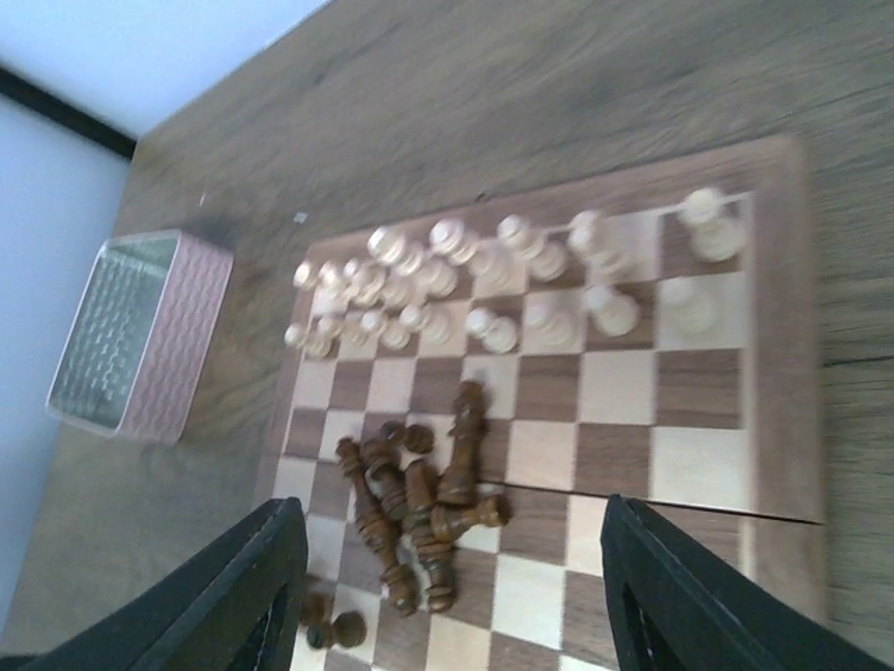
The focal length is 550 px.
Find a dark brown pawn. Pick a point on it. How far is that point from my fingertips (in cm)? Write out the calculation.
Where the fingertips would meet: pixel (453, 532), depth ≈ 9.5 cm
Dark brown pawn: pixel (345, 632), depth ≈ 25.0 cm
Ahead = object depth - fingertip depth = 25.0 - 9.5 = 15.5 cm
Right of the fingertips ≈ -4.7 cm
Down from the fingertips ≈ 10.3 cm
Distance = √(ahead² + right² + down²) = √(15.5² + (-4.7)² + 10.3²) = 19.2 cm
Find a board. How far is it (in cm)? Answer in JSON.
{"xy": [696, 425], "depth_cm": 19.7}
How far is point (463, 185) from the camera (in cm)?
34.0
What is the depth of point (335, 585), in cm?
27.6
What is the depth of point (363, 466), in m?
0.274
